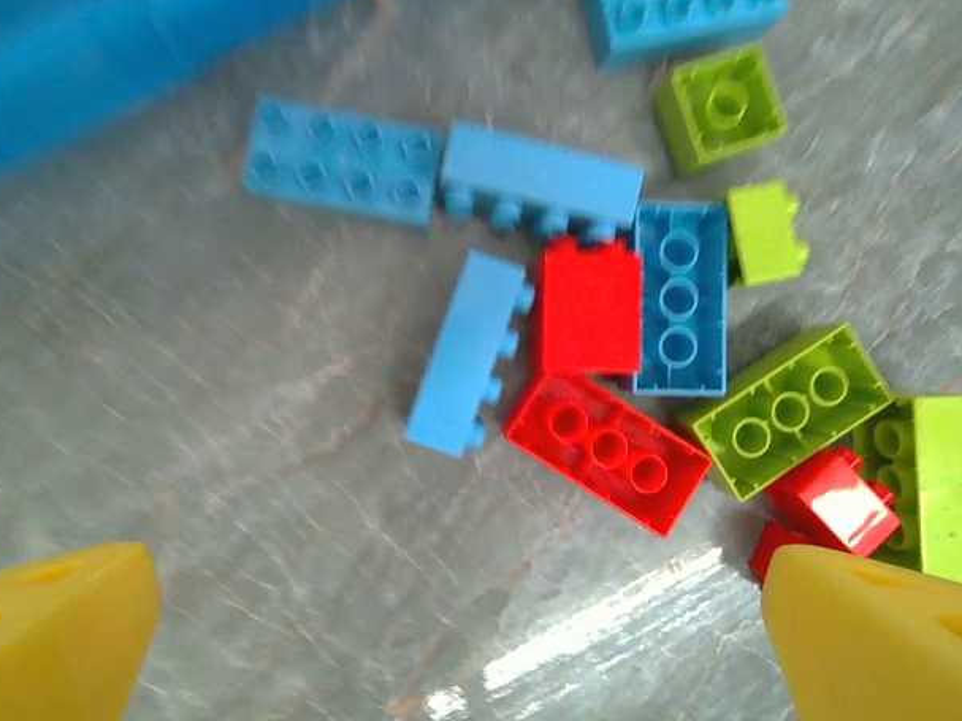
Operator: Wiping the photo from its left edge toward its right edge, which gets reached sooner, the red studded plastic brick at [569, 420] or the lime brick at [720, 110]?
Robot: the red studded plastic brick
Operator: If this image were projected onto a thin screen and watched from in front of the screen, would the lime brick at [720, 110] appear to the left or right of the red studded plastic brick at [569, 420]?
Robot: right
